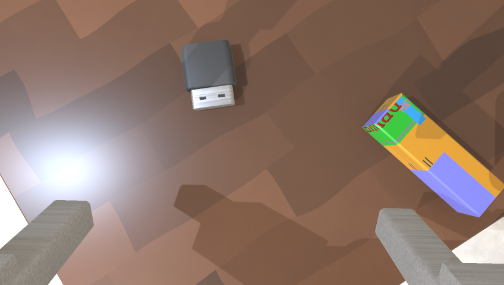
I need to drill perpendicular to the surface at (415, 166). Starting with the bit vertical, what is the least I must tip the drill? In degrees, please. 90
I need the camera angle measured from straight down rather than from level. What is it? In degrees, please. 3
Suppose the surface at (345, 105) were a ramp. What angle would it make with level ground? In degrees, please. 0
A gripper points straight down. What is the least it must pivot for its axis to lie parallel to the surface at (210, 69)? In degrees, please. 90
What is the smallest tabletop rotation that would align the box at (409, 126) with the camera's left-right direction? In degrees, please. 42
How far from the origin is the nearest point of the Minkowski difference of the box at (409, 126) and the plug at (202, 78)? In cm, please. 6.9
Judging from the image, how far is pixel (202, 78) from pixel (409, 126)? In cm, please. 10.5
